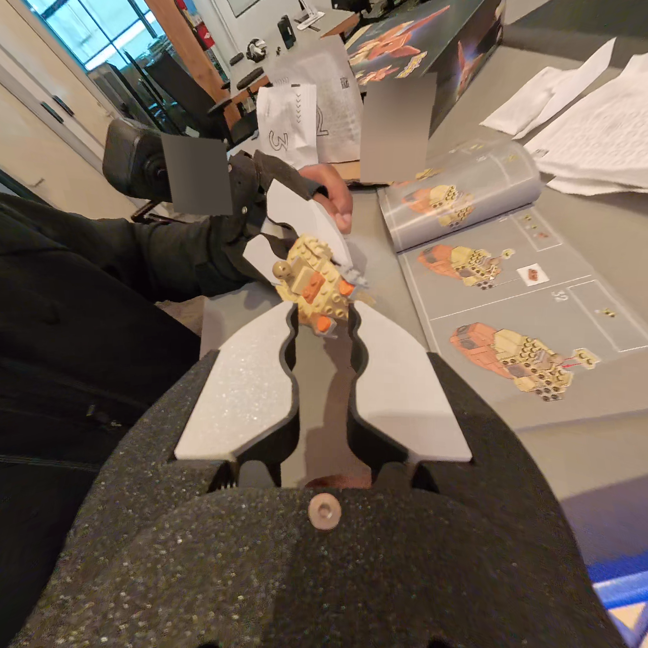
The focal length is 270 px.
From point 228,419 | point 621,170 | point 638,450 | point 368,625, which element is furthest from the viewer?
point 621,170

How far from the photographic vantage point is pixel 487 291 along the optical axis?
22.3cm

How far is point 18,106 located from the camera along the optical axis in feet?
6.831

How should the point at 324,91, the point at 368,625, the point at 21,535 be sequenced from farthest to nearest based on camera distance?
the point at 324,91
the point at 21,535
the point at 368,625

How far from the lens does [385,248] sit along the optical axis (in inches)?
11.87

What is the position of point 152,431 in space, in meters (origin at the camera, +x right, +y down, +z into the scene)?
(-0.042, 0.026, 0.067)

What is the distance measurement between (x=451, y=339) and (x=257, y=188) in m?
0.194

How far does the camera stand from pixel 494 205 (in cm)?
24.1

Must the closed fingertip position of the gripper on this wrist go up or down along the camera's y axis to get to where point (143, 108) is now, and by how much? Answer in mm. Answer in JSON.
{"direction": "up", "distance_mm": 1078}

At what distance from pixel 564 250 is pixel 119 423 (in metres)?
0.413

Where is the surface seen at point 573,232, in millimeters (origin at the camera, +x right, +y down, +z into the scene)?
(204, -75, 222)

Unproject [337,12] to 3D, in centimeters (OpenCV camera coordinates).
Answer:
(7.8, -177.8, 155.2)

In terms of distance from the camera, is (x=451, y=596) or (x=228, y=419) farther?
(x=228, y=419)

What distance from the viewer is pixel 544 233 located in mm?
228

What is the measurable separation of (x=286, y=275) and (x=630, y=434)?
0.682 ft

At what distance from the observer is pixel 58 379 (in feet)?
0.773

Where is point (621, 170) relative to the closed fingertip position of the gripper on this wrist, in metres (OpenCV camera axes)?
(0.232, -0.110, 0.068)

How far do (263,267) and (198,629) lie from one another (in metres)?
0.204

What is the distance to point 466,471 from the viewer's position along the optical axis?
60 millimetres

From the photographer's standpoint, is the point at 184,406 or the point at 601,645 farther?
the point at 184,406

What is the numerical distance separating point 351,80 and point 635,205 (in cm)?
31.6

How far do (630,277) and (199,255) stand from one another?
1.291ft

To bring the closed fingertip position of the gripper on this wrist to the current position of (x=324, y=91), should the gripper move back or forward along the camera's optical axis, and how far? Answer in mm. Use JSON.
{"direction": "forward", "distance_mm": 218}

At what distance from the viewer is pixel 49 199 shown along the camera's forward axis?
2.011m

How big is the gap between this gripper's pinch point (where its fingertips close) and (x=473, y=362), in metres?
0.128

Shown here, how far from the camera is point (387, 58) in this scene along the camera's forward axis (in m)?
0.387

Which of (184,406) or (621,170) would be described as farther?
(621,170)
